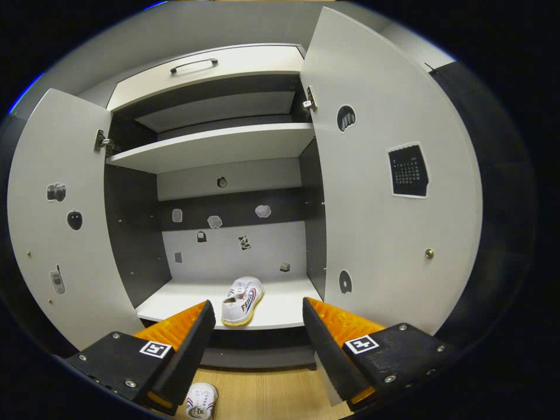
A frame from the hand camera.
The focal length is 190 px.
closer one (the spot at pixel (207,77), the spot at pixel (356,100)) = spot at pixel (356,100)
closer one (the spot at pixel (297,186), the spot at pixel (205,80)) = spot at pixel (205,80)
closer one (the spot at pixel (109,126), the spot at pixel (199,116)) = spot at pixel (109,126)
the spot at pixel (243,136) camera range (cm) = 34.1
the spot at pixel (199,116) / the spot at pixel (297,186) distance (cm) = 40.5
